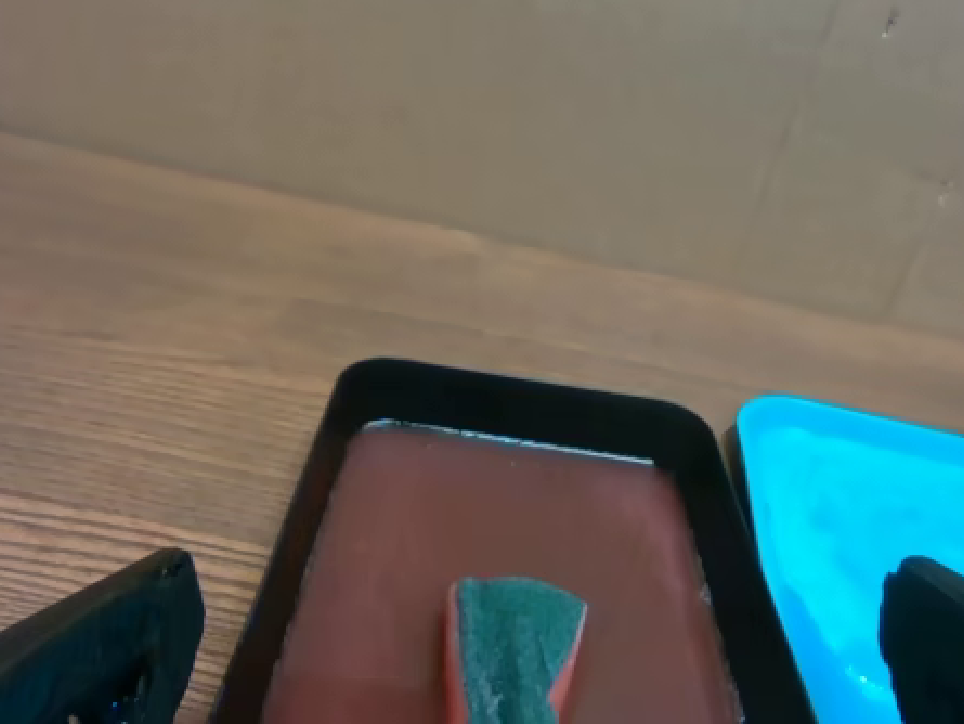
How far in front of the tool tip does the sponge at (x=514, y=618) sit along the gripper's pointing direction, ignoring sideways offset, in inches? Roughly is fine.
Around 5 inches
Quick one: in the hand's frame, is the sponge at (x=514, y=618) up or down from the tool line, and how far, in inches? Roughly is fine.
Down: 5 inches
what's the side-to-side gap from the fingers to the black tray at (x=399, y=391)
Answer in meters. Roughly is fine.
Left: 0.07 meters
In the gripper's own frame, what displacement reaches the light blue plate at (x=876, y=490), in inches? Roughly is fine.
Right: 8 inches, down: 7 inches and forward: 10 inches
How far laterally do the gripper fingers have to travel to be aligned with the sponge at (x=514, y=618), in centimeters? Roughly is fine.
Left: 1 centimeter
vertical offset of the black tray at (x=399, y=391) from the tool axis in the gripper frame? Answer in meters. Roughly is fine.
Down: 0.11 meters
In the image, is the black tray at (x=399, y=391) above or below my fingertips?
Above
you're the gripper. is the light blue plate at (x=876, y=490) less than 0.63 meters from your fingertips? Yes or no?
Yes
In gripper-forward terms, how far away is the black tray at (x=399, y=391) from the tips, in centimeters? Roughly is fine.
Around 24 centimeters
